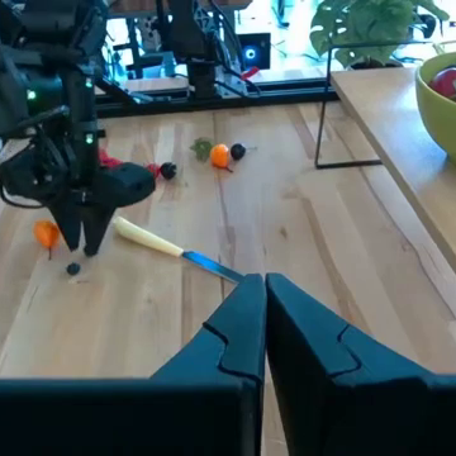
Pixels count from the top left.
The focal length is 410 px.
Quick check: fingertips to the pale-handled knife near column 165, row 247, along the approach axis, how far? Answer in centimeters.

about 35.8 centimeters

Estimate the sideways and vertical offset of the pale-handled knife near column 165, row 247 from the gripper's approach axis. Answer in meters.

left 0.091 meters, down 0.142 meters

